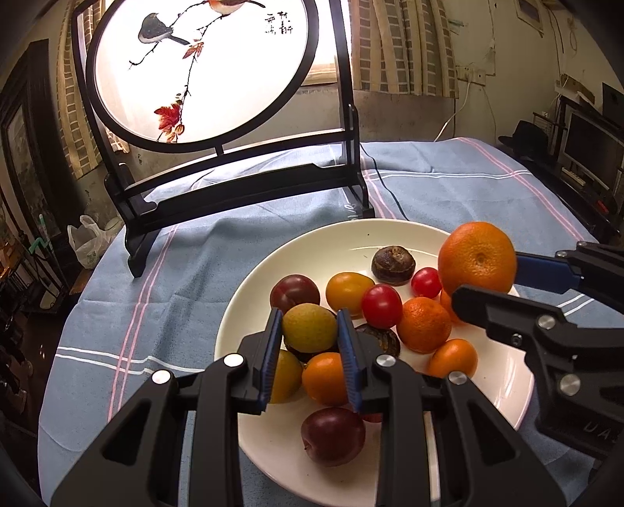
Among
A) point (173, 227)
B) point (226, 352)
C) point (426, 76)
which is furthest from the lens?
point (426, 76)

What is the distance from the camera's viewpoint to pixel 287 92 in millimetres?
241

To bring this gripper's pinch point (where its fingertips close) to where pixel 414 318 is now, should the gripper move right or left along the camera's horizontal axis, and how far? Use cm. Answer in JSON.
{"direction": "right", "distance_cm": 7.5}

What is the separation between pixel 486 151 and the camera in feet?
1.436

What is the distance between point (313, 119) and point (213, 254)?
0.817m

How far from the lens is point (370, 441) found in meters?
0.122

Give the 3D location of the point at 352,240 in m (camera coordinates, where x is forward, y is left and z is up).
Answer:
(0.249, -0.046, 0.017)

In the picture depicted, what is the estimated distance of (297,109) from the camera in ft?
2.727

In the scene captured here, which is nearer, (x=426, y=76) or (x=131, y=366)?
(x=131, y=366)

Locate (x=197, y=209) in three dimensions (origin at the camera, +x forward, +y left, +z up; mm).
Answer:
(319, 162, 69)

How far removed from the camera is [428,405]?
6.0 cm

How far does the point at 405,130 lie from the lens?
0.893 metres

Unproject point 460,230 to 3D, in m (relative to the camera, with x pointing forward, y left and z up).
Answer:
(0.099, -0.073, 0.013)

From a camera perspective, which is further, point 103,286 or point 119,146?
point 119,146

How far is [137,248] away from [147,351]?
0.180m

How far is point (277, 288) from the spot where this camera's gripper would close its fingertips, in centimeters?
6.3

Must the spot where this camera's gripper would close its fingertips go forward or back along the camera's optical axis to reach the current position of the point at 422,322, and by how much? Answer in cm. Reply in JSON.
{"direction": "forward", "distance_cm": 2.1}

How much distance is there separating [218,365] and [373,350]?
58 mm

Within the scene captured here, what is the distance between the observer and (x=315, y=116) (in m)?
0.858

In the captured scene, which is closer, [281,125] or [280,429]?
[280,429]

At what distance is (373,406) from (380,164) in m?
0.429

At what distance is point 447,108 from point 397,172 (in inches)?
30.84

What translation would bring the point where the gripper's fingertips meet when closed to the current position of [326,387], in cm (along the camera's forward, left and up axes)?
(-0.2, -1.1, -4.3)

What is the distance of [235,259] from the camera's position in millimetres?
284

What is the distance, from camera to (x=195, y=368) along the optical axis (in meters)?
0.184

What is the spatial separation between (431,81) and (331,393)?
37.92 inches

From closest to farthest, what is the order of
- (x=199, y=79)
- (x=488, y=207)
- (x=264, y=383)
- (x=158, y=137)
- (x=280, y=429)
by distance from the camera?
1. (x=264, y=383)
2. (x=280, y=429)
3. (x=199, y=79)
4. (x=158, y=137)
5. (x=488, y=207)
